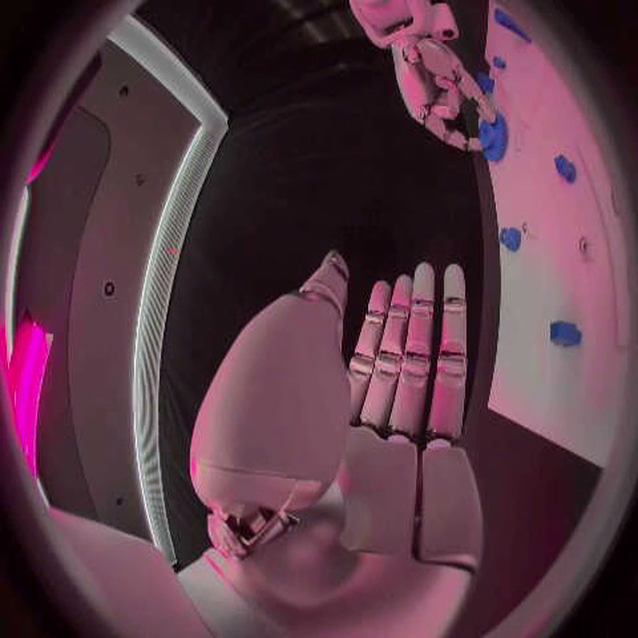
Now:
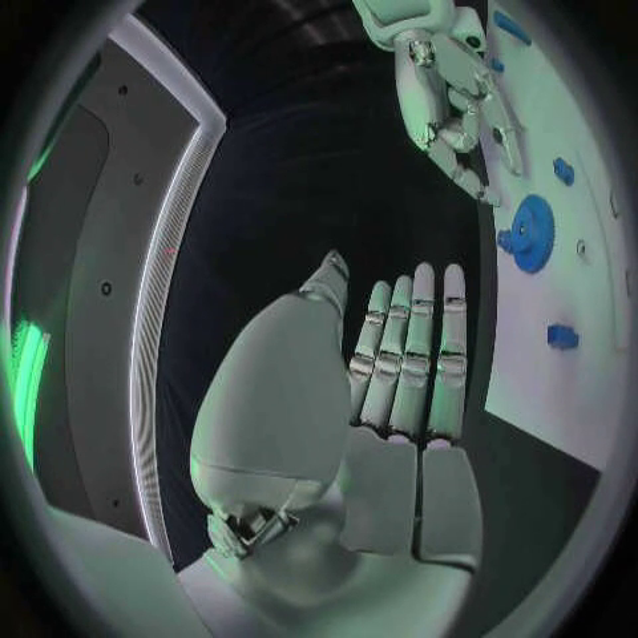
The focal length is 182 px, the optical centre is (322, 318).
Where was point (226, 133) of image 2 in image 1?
[228, 133]
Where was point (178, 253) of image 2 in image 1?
[181, 252]
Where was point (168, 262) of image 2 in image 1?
[171, 262]
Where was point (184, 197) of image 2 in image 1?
[186, 197]
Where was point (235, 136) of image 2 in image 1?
[237, 135]
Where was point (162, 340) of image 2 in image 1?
[165, 339]
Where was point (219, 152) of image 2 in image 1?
[221, 151]
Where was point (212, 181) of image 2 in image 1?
[213, 180]
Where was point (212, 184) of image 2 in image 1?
[213, 183]
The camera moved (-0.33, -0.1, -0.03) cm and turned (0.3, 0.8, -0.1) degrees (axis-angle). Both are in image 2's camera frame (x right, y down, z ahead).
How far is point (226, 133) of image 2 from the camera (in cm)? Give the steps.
In image 1: (228, 133)
Lens distortion: too large to triangulate
Estimated depth ≈ 114.9 cm
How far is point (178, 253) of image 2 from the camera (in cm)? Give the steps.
In image 1: (181, 252)
Lens distortion: too large to triangulate
Estimated depth ≈ 107.2 cm
